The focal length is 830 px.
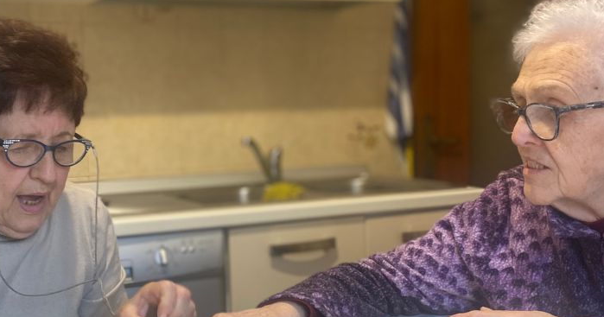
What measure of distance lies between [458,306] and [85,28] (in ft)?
5.45

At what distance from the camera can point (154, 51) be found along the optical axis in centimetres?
270

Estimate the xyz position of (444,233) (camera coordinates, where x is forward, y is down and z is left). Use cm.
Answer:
(141, 13, -24)

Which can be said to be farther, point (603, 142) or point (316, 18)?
point (316, 18)

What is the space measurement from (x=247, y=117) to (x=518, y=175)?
1.57 metres

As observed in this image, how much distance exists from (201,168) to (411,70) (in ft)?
2.95

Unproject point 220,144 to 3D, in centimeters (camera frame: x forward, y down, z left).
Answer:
(282, -5, 28)

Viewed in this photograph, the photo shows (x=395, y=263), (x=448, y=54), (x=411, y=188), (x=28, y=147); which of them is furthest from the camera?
(x=448, y=54)

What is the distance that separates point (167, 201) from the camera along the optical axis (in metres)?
2.31

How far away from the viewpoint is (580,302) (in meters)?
1.25

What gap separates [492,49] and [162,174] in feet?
4.45

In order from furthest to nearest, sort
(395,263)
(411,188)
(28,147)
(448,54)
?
(448,54)
(411,188)
(395,263)
(28,147)

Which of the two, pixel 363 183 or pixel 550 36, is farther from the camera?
pixel 363 183

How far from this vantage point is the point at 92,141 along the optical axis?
130cm

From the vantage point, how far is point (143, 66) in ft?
8.81

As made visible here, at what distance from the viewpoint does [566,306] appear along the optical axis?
127 cm

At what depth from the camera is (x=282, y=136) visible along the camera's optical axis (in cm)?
294

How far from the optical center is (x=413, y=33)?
3120mm

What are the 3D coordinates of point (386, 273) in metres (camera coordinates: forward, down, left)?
(1.36, 0.19, -0.14)

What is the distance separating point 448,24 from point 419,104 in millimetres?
312

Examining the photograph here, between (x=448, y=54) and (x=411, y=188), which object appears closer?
(x=411, y=188)

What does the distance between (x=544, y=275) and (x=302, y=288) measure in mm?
377

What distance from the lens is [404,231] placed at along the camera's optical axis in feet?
8.00
